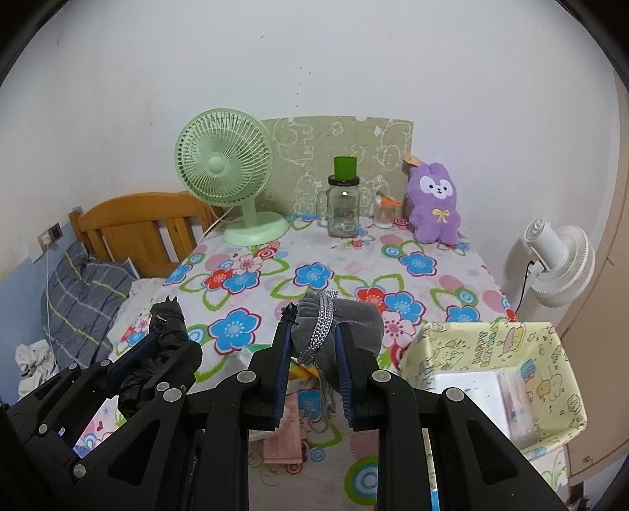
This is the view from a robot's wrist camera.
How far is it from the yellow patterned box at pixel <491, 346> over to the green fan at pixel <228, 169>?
509mm
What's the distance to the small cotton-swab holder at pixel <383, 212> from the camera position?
586mm
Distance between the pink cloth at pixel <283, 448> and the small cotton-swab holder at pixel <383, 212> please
549mm
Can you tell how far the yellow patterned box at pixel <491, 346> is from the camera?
214mm
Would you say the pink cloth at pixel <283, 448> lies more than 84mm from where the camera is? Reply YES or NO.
YES
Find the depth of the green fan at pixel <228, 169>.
420mm
